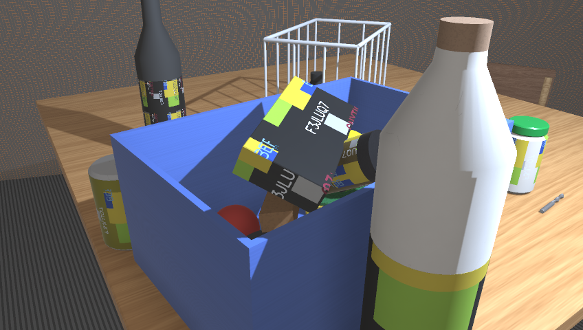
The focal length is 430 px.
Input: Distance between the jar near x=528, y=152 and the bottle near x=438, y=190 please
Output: ~47.7cm
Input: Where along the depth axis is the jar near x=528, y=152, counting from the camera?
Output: ~65.4cm
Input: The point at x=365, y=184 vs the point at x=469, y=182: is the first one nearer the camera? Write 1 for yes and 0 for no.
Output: 0
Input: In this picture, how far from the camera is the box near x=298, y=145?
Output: ~43.4cm
